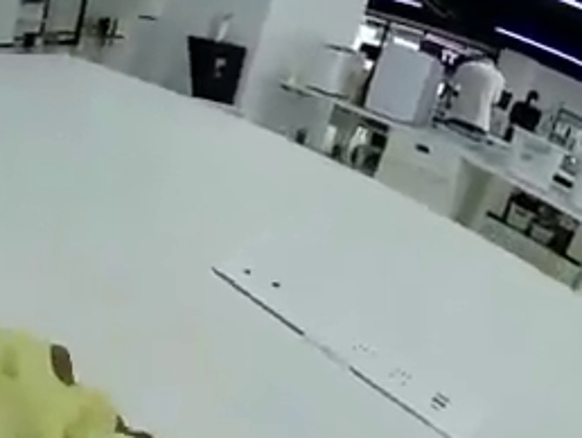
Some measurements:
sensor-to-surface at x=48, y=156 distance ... 0.66 m
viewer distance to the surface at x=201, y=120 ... 1.14 m
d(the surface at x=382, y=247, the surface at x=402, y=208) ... 0.25 m
